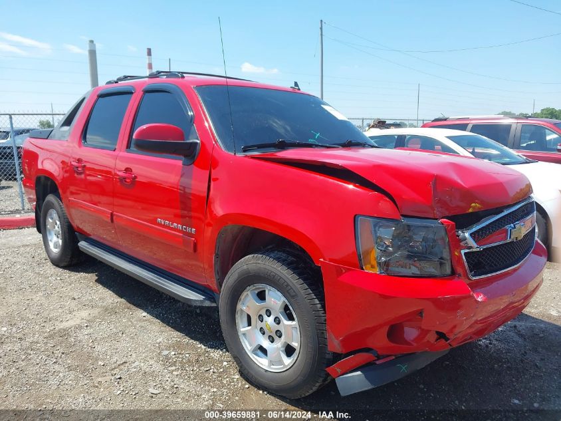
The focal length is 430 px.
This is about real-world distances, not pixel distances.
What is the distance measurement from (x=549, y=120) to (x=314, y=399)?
8.27 metres

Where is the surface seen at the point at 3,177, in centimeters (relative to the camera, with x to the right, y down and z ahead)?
(-757, -91, 1186)

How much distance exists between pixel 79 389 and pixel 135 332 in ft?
2.50

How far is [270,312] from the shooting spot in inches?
99.8

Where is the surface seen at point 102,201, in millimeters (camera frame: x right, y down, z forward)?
(-1557, -76, 3798)

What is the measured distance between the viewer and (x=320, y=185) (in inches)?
86.2

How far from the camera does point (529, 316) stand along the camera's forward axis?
12.5 ft

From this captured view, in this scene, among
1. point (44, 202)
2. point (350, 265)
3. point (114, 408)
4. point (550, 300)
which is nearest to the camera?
point (350, 265)

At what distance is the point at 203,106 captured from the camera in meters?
3.09

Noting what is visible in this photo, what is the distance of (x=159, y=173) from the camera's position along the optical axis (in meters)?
3.13

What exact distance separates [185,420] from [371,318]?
3.95 feet

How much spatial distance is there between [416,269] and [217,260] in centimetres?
131

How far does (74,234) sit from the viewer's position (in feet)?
15.2

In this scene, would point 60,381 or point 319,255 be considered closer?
point 319,255

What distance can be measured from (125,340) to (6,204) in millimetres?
7470

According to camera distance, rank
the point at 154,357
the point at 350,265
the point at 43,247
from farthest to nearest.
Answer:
the point at 43,247 → the point at 154,357 → the point at 350,265

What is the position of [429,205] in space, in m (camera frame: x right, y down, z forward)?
(0.70, -0.02, 2.04)

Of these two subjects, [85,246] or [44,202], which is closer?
[85,246]

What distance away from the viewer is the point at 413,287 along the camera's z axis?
78.1 inches

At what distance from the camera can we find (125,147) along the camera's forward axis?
3.59 m

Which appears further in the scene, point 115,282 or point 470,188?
point 115,282

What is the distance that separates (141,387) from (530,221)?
2618 millimetres

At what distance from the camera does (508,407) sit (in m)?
2.55
